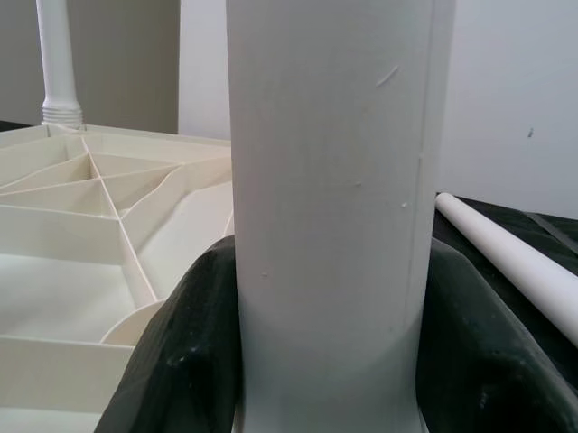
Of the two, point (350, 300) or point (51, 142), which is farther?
point (51, 142)

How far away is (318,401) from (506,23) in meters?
0.496

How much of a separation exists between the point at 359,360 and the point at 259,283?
0.85 inches

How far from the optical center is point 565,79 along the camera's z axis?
16.17 inches

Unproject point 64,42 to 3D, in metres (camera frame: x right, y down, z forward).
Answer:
(-0.300, -0.228, 0.483)

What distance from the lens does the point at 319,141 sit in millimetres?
55

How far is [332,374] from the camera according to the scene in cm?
6.2

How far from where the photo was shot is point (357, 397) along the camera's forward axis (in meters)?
0.064

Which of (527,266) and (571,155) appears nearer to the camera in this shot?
(527,266)

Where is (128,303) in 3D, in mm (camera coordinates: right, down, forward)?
(-84, 48, 192)

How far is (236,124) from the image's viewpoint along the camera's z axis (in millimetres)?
61

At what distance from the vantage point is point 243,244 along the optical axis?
2.50 inches

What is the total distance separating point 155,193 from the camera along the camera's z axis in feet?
0.996

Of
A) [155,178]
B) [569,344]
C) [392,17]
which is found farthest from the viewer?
[155,178]

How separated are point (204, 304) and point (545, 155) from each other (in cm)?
50.4

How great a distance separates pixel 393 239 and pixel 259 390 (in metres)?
0.038

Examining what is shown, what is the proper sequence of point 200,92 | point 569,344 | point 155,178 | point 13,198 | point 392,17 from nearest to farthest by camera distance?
1. point 392,17
2. point 569,344
3. point 13,198
4. point 155,178
5. point 200,92

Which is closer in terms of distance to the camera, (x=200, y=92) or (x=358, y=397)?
(x=358, y=397)

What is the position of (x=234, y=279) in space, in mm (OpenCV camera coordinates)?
(-10, 12, 68)

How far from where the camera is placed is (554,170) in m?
0.437

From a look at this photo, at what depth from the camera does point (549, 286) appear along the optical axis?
0.200 metres

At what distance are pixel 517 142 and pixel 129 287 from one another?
458 millimetres

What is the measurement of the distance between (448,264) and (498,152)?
457 millimetres
